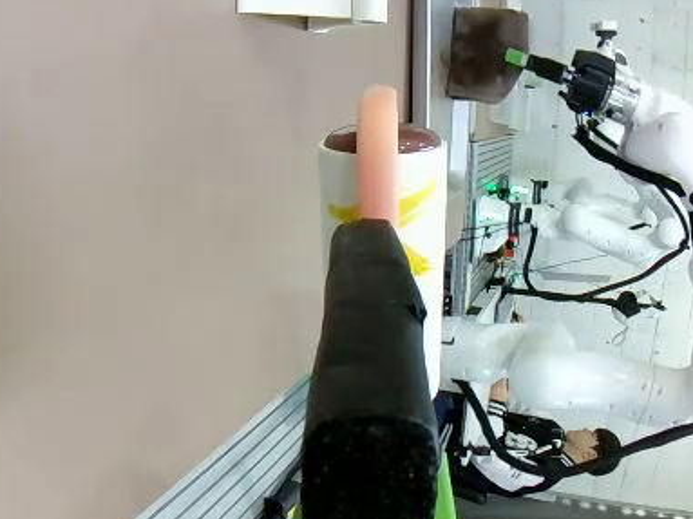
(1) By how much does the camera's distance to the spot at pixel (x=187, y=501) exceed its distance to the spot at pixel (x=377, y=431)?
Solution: about 24.5 in
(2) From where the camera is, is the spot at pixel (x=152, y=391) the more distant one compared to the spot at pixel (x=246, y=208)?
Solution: no
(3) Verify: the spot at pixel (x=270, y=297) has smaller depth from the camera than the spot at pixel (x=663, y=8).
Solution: yes
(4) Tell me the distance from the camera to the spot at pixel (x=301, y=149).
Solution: about 22.9 in
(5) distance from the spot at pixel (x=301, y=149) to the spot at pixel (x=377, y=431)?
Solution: about 20.0 in
